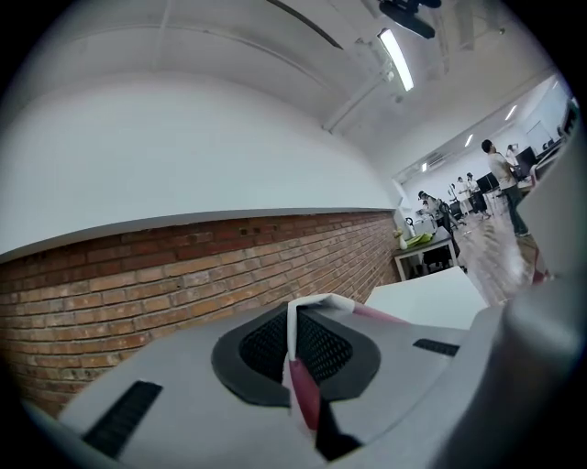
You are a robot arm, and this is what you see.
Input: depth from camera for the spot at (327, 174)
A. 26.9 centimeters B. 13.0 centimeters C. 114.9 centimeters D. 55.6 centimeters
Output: C
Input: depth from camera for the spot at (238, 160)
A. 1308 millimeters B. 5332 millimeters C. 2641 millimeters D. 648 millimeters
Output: D
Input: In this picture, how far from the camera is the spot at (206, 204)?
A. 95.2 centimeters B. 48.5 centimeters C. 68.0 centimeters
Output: B
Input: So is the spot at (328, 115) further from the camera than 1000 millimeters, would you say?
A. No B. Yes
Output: B
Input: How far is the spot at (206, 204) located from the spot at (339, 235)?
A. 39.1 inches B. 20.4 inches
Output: A
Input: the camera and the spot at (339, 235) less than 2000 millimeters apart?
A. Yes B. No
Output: A
